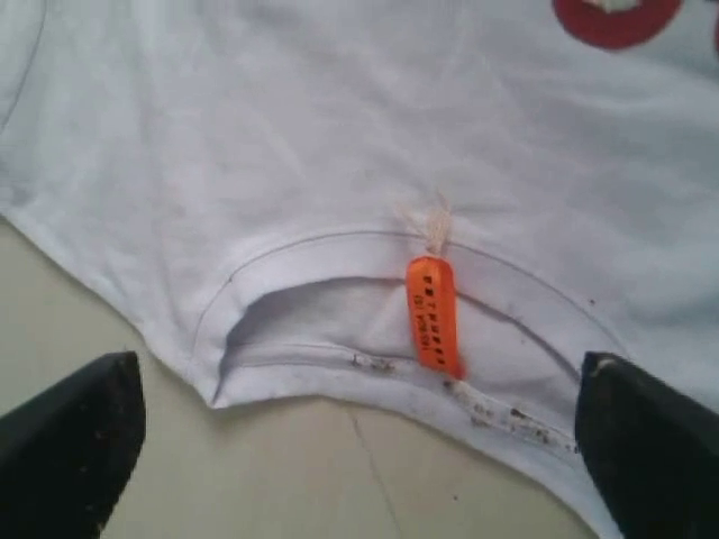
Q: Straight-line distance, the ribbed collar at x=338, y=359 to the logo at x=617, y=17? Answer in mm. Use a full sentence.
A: The ribbed collar and the logo are 164 millimeters apart.
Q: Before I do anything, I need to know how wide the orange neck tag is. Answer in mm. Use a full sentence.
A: Edge to edge, the orange neck tag spans 18 millimeters.
